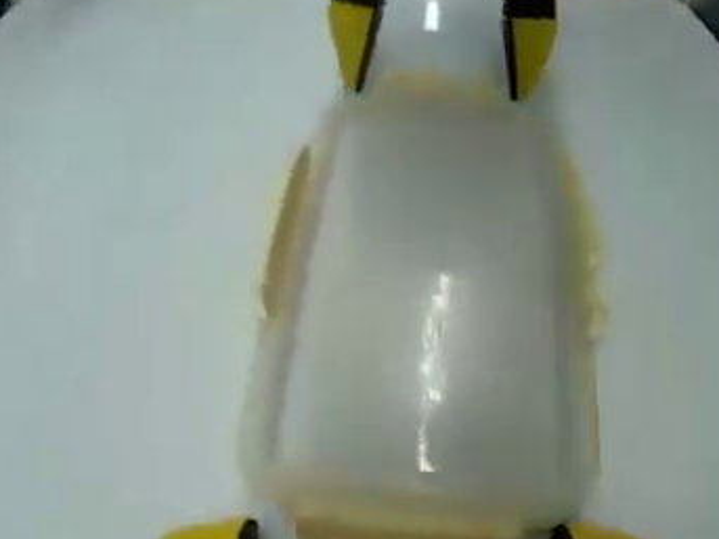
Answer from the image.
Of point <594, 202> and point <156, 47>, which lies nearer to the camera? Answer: point <594, 202>
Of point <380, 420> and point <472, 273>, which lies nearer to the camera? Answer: point <380, 420>
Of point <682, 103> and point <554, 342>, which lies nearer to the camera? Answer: point <554, 342>
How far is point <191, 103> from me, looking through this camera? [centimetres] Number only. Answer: 23.2
